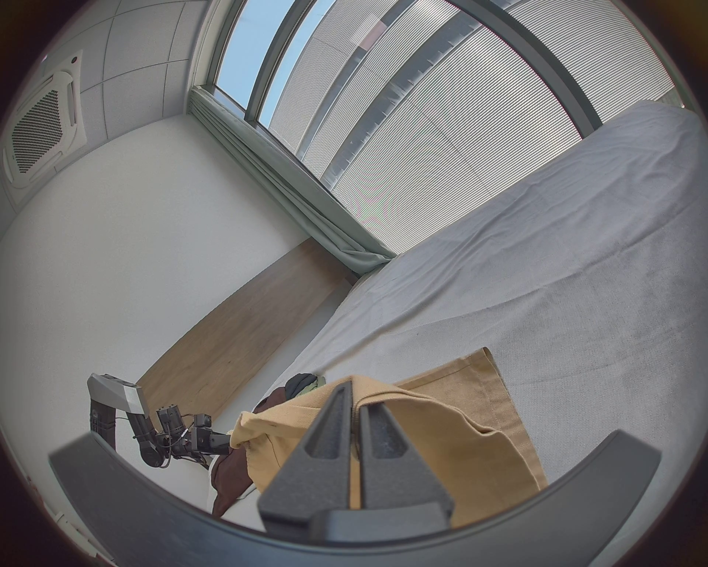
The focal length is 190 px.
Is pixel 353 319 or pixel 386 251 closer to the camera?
pixel 353 319

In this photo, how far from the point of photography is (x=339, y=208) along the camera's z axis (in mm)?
1132

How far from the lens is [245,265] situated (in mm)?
1071

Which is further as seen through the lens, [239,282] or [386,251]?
[386,251]

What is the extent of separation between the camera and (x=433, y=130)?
71.8cm

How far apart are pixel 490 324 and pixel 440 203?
85.1cm

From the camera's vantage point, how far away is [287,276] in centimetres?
114.9

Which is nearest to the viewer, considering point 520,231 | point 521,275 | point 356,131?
point 521,275

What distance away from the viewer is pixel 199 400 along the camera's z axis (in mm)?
645

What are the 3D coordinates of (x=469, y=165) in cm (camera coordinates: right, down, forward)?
(55.5, -56.3, 73.4)

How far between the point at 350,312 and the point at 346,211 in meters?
0.620

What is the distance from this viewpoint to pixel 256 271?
1.092 metres

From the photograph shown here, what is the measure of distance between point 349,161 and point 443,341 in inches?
43.21

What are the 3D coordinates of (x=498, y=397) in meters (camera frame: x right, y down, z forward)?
(0.158, 0.123, 0.158)

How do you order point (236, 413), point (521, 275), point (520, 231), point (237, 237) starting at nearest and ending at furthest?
point (521, 275)
point (520, 231)
point (236, 413)
point (237, 237)

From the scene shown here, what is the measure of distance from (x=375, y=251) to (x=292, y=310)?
62.6cm

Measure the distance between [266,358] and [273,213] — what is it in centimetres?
100.2

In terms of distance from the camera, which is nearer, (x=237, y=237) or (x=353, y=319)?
(x=353, y=319)

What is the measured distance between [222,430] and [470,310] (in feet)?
3.587

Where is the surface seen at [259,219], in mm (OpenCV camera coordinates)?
(-662, -452, 1234)

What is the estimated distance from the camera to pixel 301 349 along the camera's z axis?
40.46 inches

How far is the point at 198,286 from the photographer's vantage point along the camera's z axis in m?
0.875

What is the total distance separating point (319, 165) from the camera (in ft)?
3.625
